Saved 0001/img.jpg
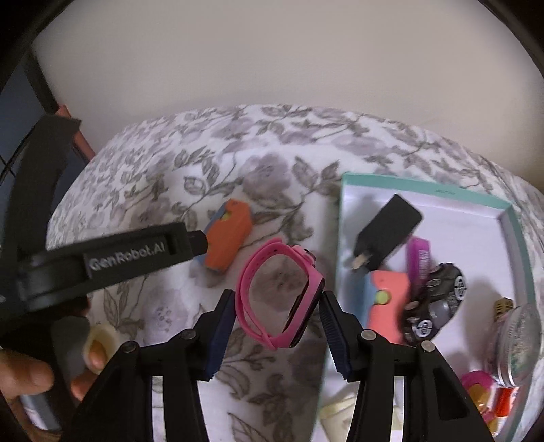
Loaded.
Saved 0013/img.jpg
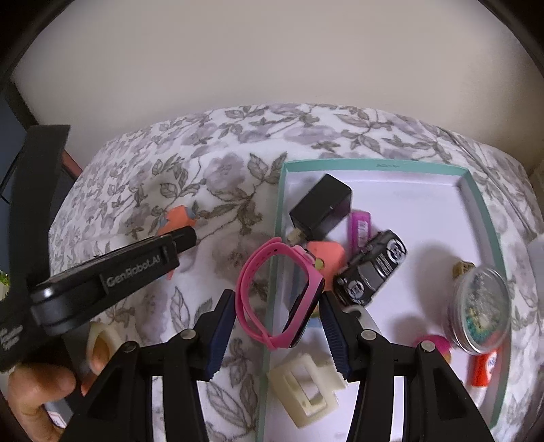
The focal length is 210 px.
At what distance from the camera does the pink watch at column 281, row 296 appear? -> That's 173 millimeters.
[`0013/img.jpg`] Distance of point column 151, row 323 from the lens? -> It's 190 millimeters away.
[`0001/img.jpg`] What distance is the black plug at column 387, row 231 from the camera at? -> It's 132 millimeters away.
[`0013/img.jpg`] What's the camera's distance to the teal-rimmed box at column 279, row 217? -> Around 187 millimeters.
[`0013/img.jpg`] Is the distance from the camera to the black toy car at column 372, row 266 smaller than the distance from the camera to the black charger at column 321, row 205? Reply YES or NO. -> YES
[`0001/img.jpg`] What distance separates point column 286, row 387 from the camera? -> 128 millimeters.
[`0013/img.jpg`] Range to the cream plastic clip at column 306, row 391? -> Maybe 116 millimeters.
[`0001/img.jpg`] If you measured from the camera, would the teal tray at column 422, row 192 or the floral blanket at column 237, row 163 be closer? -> Looks like the teal tray.
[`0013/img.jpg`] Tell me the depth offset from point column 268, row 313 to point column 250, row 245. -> I'd say 56 millimeters.
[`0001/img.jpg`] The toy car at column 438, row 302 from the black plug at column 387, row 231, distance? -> Around 62 millimeters.
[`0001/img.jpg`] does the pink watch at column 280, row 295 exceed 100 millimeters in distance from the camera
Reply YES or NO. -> YES
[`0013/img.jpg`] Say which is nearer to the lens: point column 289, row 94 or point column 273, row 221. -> It looks like point column 273, row 221 is nearer.
